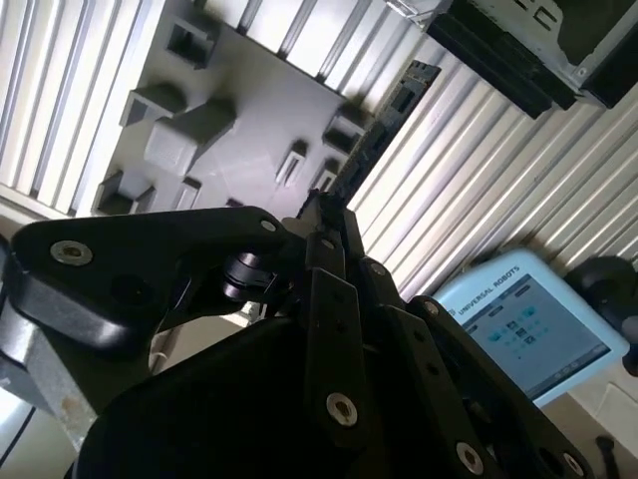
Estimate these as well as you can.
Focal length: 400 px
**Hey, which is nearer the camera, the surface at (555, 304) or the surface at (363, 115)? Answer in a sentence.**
The closer one is the surface at (363, 115).

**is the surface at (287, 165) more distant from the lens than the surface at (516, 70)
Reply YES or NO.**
YES

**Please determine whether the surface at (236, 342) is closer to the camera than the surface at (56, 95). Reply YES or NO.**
YES

